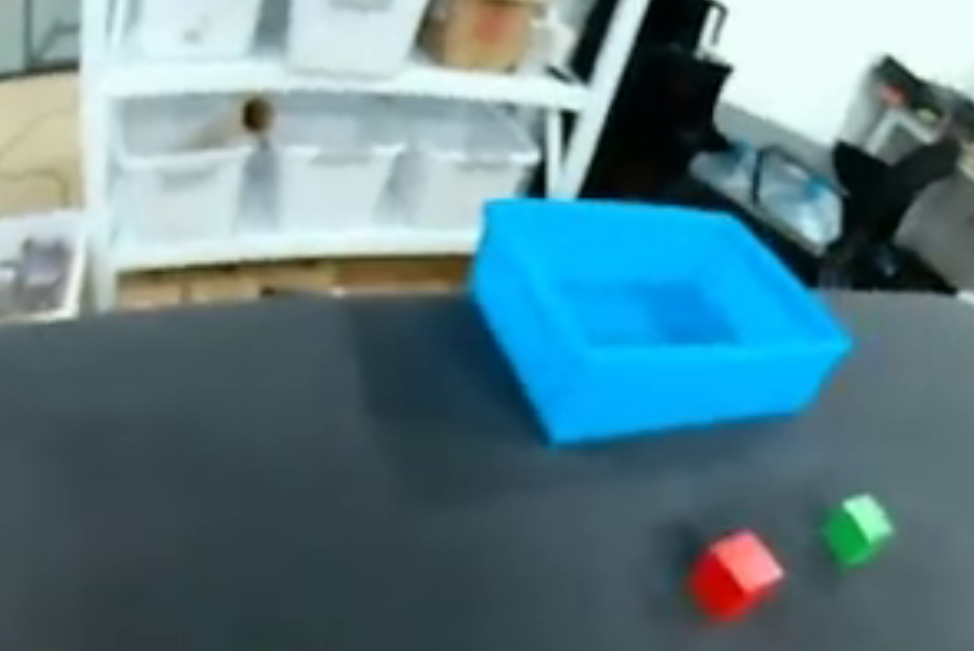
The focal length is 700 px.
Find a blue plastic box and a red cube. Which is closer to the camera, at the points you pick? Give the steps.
Blue plastic box: pixel (638, 318), depth ≈ 53.1 cm
Red cube: pixel (734, 573), depth ≈ 34.0 cm
Compare the depths: 34.0 < 53.1
Closer to the camera: red cube
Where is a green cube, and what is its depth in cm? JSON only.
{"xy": [860, 527], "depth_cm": 39.9}
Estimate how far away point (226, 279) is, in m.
1.422
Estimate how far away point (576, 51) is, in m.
1.771
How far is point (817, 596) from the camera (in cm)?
38.4
